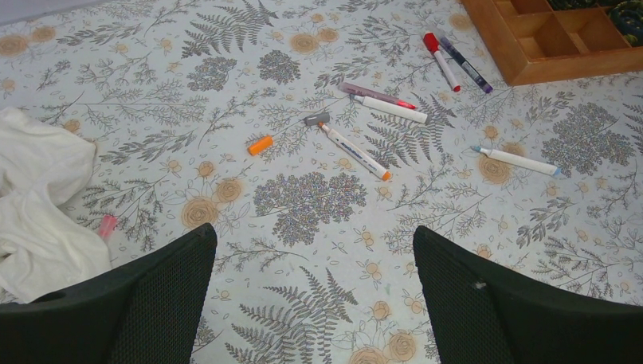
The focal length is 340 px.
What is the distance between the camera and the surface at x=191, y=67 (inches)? The surface at x=191, y=67 sits about 18.2 in away.
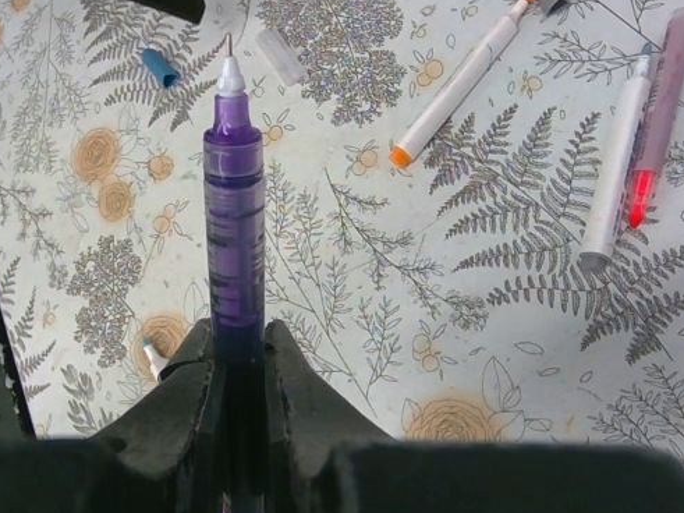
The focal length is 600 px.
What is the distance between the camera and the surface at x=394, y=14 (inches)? The surface at x=394, y=14 sits about 14.0 in away.
